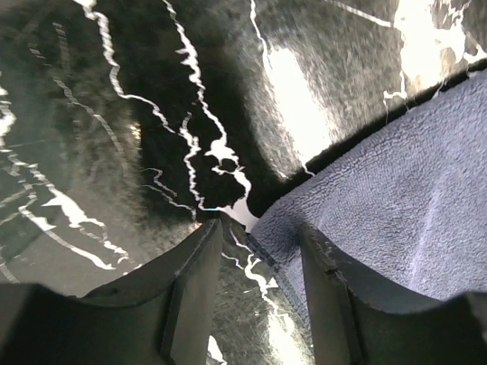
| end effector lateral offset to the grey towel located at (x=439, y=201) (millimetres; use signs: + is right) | 83 |
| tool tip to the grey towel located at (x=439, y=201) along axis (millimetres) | 20 |
